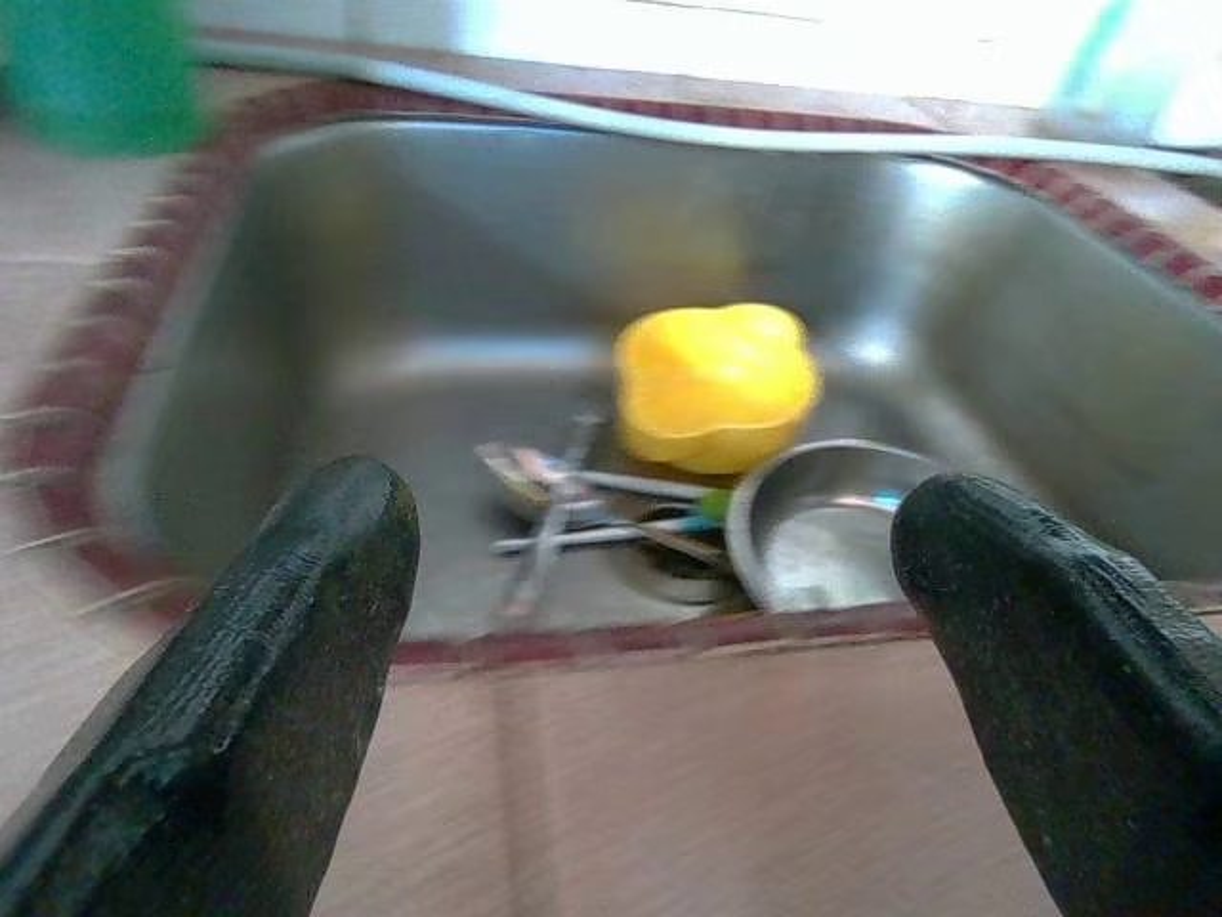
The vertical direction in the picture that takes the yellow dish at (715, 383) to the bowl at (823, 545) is down.
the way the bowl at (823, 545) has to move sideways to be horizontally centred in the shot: left.
